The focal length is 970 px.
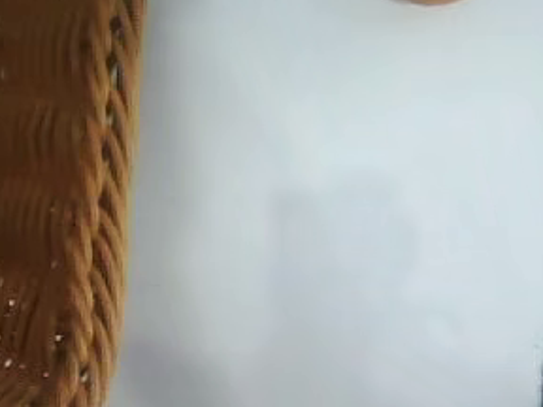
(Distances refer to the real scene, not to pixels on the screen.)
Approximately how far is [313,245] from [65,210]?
191mm

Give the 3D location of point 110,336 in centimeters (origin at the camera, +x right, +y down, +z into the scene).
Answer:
(-4.1, 3.4, 24.3)

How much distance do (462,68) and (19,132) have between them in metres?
0.276

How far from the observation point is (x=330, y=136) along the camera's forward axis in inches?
16.65

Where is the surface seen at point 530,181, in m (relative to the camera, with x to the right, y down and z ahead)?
(0.141, -0.012, 0.529)

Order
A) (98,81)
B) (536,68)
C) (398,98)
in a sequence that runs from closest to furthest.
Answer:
(98,81) < (398,98) < (536,68)

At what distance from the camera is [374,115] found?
44.0 centimetres

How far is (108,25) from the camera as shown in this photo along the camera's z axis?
240mm

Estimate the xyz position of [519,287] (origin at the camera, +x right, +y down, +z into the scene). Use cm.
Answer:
(13.5, 4.6, 53.3)

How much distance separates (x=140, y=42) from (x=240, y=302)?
6.83 inches

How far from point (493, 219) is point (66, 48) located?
315 mm

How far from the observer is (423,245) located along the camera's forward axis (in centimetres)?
47.2

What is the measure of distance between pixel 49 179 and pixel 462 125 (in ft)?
0.920

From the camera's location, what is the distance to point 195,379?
38.4cm

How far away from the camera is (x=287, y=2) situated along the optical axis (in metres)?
0.398

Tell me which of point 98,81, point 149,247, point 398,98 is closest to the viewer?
point 98,81

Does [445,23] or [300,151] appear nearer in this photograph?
[300,151]

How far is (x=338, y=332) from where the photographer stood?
437 millimetres

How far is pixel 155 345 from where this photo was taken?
1.213 feet

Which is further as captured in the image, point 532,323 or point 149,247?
point 532,323

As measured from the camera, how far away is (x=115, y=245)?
0.797 feet

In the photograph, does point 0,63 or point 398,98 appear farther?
point 398,98

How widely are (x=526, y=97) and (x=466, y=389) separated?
158 mm
